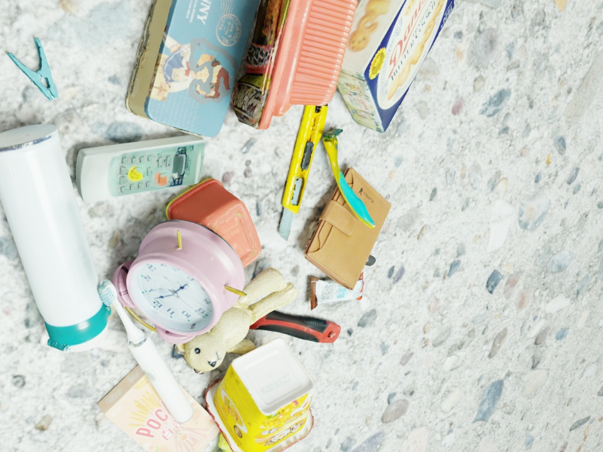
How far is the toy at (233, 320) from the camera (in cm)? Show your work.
Edge pixels: (192, 369), (292, 283)
True size across the view ~ 15.4 cm
Apparent size = sqrt((292 - 192)**2 + (369 - 283)**2) = 132 px
Focal length ~ 580 px
Depth = focal length * true size / apparent size = 580 * 15.4 / 132 = 67.7 cm
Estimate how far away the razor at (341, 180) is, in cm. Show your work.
Edge pixels: (334, 128), (369, 227)
True size across the view ~ 12.9 cm
Apparent size = sqrt((369 - 334)**2 + (227 - 128)**2) = 105 px
Depth = focal length * true size / apparent size = 580 * 12.9 / 105 = 71.3 cm
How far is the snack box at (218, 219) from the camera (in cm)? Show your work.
Edge pixels: (173, 199), (260, 253)
True size across the view ~ 11.3 cm
Apparent size = sqrt((260 - 173)**2 + (253 - 199)**2) = 102 px
Depth = focal length * true size / apparent size = 580 * 11.3 / 102 = 64.3 cm
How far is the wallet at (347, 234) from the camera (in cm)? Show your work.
Edge pixels: (370, 185), (325, 275)
True size across the view ~ 13.1 cm
Apparent size = sqrt((370 - 325)**2 + (275 - 185)**2) = 101 px
Depth = focal length * true size / apparent size = 580 * 13.1 / 101 = 75.2 cm
